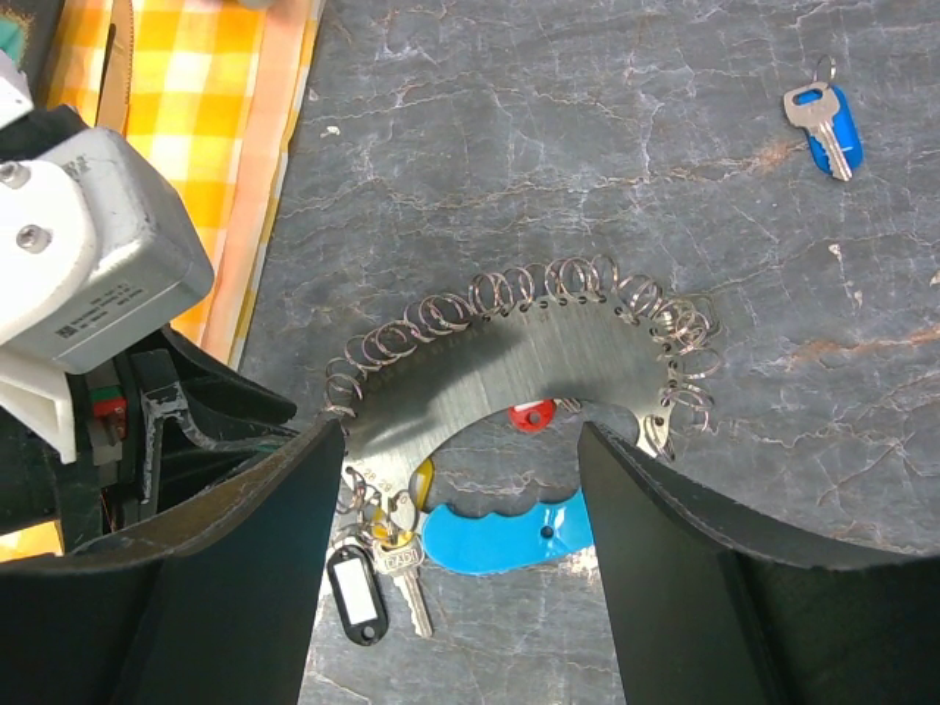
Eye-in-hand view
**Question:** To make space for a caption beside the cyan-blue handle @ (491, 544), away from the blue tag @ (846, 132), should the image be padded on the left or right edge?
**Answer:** left

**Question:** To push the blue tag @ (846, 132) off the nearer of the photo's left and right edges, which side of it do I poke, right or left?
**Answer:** left

